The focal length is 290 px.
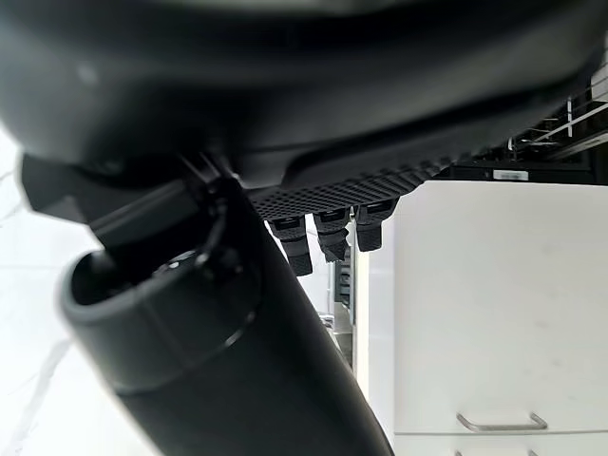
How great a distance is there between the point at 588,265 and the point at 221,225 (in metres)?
0.668

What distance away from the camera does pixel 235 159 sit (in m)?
0.064

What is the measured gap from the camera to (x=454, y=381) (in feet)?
1.676

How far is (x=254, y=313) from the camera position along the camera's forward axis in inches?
2.42

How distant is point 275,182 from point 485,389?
61.3 cm

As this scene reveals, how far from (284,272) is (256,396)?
0.028 m

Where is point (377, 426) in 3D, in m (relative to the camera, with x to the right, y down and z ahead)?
(0.022, 0.057, 0.087)

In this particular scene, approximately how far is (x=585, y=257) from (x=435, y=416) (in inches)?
14.95

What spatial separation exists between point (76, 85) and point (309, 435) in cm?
8.4

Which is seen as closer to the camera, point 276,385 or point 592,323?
point 276,385

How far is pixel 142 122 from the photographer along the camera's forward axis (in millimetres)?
51

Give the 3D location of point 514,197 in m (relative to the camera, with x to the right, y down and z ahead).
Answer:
(0.356, -0.068, 0.487)

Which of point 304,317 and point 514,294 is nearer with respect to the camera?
point 304,317

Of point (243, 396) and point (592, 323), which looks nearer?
point (243, 396)

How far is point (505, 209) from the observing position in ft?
1.600

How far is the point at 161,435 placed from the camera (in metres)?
0.061

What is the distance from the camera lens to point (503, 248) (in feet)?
1.613

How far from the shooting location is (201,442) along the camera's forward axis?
0.061 metres

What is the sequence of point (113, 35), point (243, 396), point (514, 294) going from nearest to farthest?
point (113, 35), point (243, 396), point (514, 294)

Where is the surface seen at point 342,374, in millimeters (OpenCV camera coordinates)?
(11, 37, 77)

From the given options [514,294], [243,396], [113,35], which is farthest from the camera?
[514,294]

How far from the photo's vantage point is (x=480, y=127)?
2.67 inches

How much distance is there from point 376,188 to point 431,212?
438 mm
